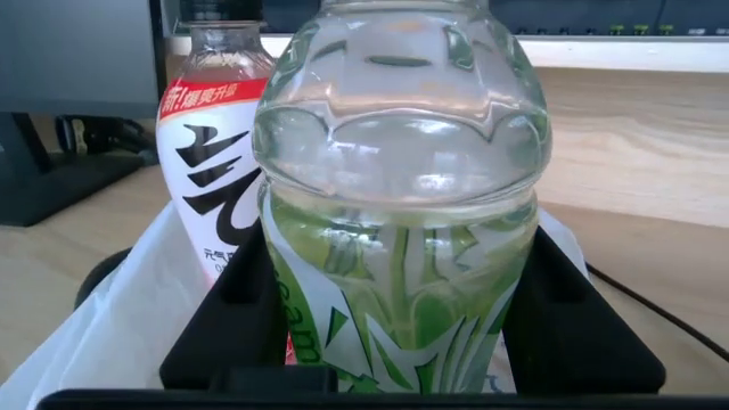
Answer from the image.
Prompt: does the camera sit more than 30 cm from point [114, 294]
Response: no

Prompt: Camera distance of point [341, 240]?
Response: 7.3 cm

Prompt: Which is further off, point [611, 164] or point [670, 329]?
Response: point [611, 164]

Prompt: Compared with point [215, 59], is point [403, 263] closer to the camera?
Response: yes

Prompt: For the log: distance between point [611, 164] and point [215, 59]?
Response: 40.9 cm

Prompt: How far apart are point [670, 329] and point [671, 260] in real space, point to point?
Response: 10.1 cm

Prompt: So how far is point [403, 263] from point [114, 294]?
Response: 16.1 cm

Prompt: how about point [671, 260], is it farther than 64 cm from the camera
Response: no

